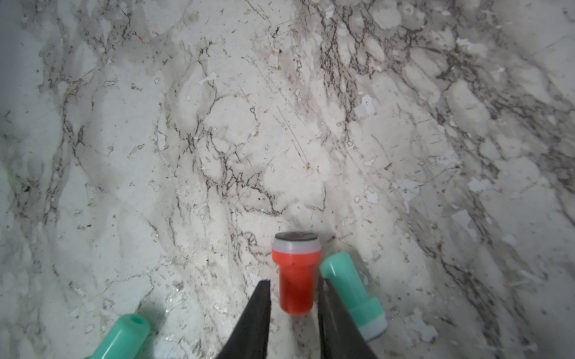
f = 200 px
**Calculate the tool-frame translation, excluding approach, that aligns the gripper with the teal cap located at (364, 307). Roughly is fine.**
Right by 3 cm / down by 0 cm

